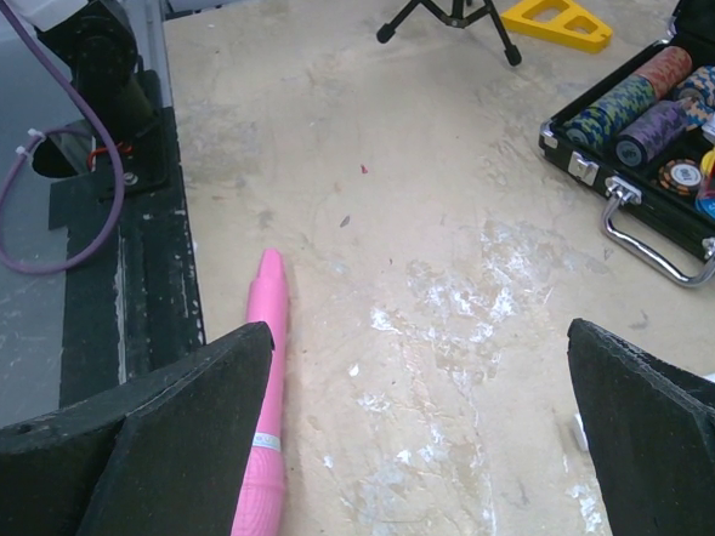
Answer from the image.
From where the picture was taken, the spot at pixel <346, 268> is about 469 mm away.
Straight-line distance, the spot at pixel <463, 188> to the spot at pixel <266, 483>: 310 mm.
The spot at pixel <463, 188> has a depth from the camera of 501 mm.
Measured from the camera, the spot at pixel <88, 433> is 76 mm away.
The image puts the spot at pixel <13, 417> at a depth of 428 mm.
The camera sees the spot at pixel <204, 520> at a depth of 109 mm.
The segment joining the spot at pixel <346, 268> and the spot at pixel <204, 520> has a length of 364 mm.
